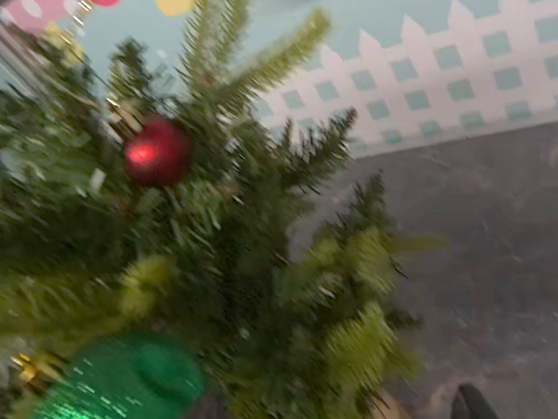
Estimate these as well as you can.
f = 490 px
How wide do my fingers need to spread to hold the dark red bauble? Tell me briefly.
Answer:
Looks like 26 mm.
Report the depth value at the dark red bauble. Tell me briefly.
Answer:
191 mm or so.
